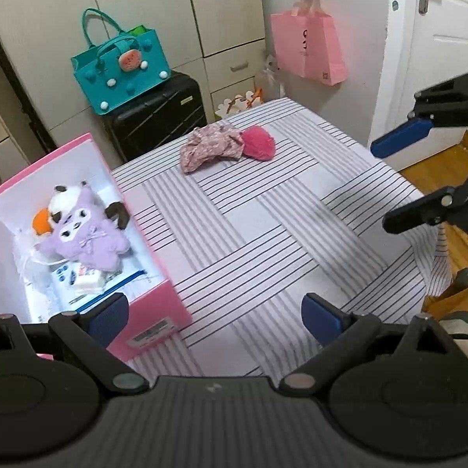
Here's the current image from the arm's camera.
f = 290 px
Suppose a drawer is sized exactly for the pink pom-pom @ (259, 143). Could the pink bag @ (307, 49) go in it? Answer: no
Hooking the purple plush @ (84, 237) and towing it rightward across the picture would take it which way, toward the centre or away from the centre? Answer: toward the centre
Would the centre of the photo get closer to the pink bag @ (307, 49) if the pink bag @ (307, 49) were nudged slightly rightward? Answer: no
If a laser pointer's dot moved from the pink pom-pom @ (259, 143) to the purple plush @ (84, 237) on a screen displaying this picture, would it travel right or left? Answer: left
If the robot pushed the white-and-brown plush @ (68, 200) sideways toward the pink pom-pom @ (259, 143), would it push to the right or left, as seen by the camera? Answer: right
